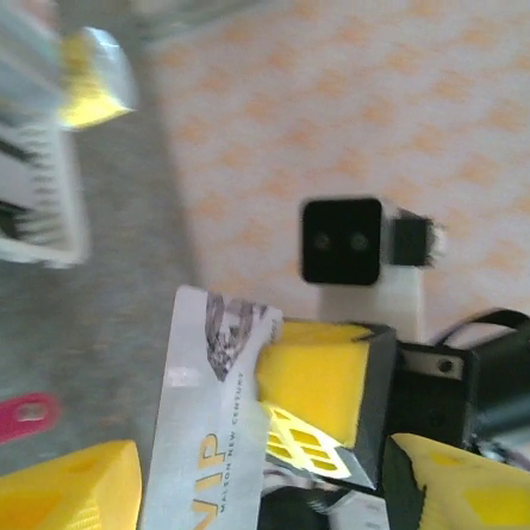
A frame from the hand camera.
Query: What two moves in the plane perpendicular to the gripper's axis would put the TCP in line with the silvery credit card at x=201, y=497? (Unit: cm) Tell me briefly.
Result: It's 1.6 centimetres to the left and 2.7 centimetres down.
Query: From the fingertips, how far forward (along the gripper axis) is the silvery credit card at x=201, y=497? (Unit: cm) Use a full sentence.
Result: The gripper's remaining advance to be level with the silvery credit card at x=201, y=497 is 1.4 centimetres.
